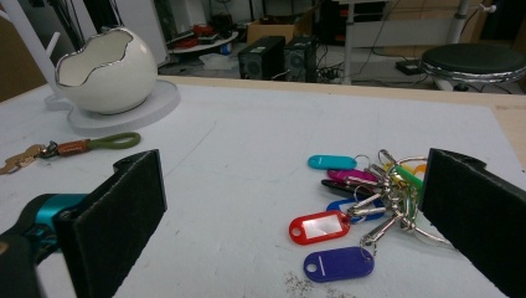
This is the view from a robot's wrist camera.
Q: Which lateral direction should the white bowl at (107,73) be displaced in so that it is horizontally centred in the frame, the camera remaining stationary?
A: Right.
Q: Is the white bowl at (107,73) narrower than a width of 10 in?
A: Yes.
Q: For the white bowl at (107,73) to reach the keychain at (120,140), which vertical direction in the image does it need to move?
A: Down.
